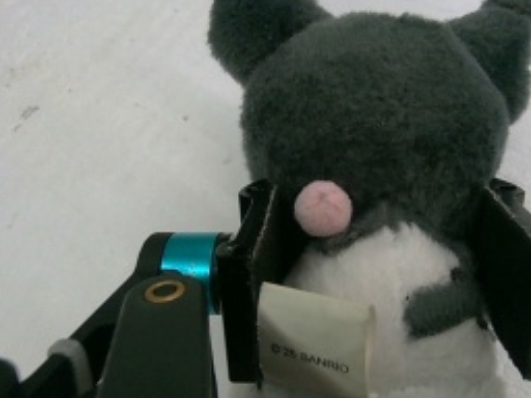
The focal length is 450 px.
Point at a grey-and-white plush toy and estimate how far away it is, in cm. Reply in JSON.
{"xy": [378, 154], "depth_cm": 7.2}
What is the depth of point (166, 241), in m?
0.082
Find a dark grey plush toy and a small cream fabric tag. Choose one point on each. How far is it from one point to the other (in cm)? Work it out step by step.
Dark grey plush toy: at (378, 123), depth ~ 7.1 cm
Small cream fabric tag: at (318, 343), depth ~ 6.9 cm
Difference in the image plane ~ 3.5 cm
Depth difference = 7.1 - 6.9 = 0.2 cm
Total distance = sqrt(difference in the image plane**2 + depth difference**2) = sqrt(3.5**2 + 0.2**2) = 3.5 cm
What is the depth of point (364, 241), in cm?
7.2
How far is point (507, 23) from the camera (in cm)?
9.5
